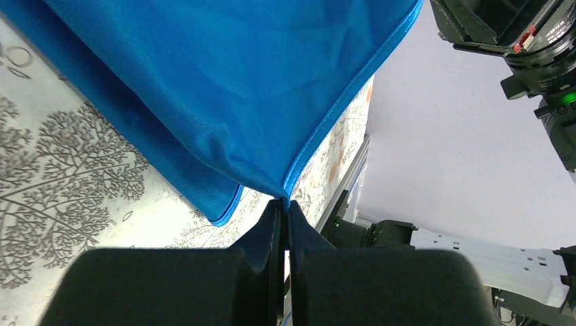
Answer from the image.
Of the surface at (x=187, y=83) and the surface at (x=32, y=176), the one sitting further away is the surface at (x=187, y=83).
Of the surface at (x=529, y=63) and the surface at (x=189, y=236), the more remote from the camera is the surface at (x=529, y=63).
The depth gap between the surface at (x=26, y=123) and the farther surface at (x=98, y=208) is 2.8 cm.
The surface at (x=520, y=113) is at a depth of 58.8 cm.
